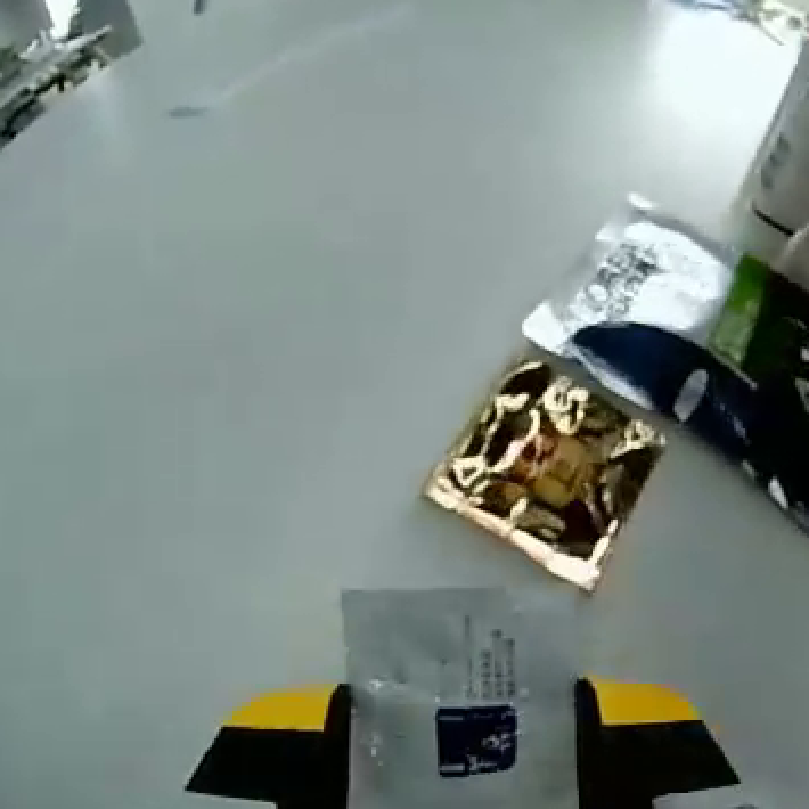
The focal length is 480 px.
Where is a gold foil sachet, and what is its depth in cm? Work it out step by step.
Location: (548, 466)
Endpoints: (474, 422), (628, 515)
Size in pixels = √((628 - 474)² + (515 - 422)²) = 180 px
Physical size ≈ 6.1 cm
Depth = focal length × physical size / size in pixels = 480 × 6.1 / 180 = 16.3 cm
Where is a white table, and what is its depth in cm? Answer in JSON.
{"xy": [192, 352], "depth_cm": 18.2}
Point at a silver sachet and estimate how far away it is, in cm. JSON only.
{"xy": [632, 290], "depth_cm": 17.9}
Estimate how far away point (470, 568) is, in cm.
14.7
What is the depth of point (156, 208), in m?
0.23
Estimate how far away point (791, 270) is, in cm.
17.4
